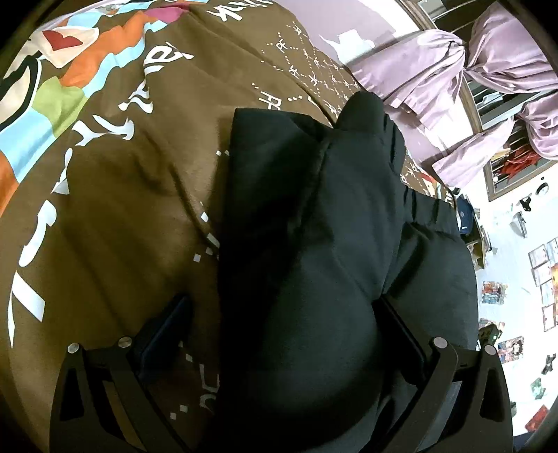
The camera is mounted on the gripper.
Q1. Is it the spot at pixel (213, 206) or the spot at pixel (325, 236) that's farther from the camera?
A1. The spot at pixel (213, 206)

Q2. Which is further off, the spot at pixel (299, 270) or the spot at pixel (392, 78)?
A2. The spot at pixel (392, 78)

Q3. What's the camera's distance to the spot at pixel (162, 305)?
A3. Approx. 9.6 cm

